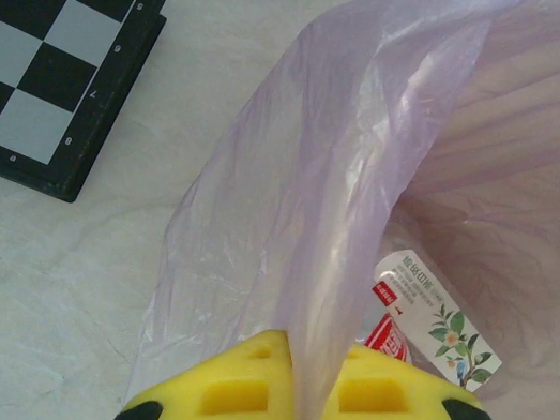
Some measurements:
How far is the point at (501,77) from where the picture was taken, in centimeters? about 17.7 centimeters
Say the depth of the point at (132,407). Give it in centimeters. about 6.4 centimeters
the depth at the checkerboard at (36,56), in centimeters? about 30.2 centimeters
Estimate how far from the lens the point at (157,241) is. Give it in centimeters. about 35.4 centimeters
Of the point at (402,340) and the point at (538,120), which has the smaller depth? the point at (538,120)
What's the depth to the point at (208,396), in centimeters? about 7.0 centimeters
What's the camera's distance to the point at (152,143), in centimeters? about 35.9 centimeters
